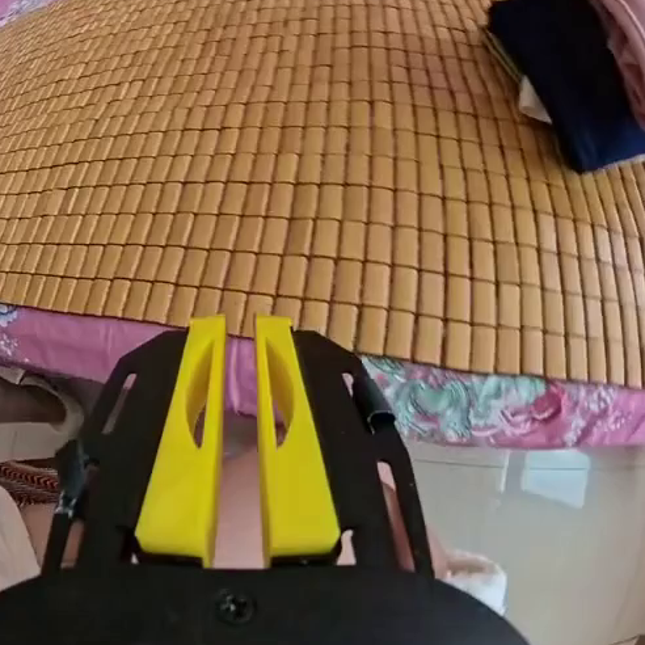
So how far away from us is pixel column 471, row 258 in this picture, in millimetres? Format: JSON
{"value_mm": 335}
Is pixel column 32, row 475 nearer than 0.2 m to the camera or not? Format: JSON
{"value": false}
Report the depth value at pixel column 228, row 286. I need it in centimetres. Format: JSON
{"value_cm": 32.9}
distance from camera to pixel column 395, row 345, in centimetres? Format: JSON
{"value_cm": 31.3}
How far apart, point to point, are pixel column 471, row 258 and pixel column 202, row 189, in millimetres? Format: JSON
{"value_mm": 282}
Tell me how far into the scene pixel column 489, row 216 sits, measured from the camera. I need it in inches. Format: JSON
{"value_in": 13.7}
